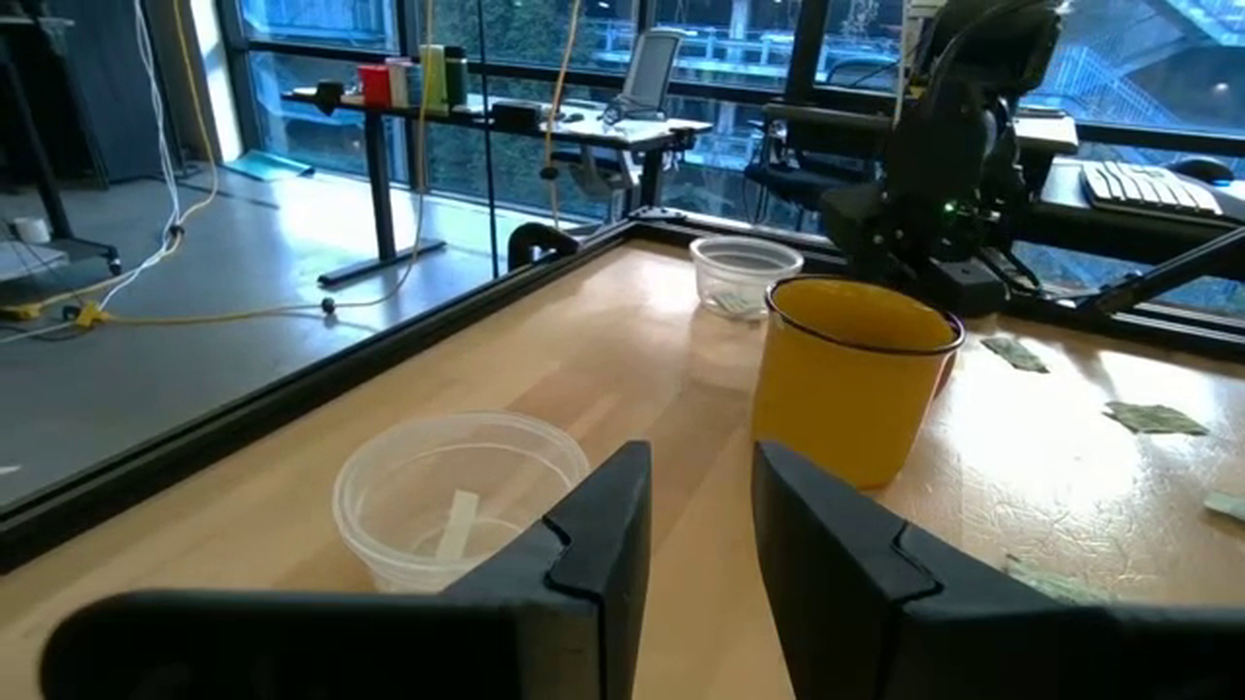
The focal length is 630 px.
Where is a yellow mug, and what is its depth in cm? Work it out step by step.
Position in the image: (862, 347)
Opposite edges: (766, 335), (924, 410)
Span in pixels = √((924 − 766)² + (410 − 335)²) = 175 px
Real span ≈ 9.6 cm
Depth = focal length × real span / span in pixels = 630 × 9.6 / 175 = 34.6 cm
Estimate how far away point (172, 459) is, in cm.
32.7
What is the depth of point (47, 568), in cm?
27.1
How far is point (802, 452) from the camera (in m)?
0.36
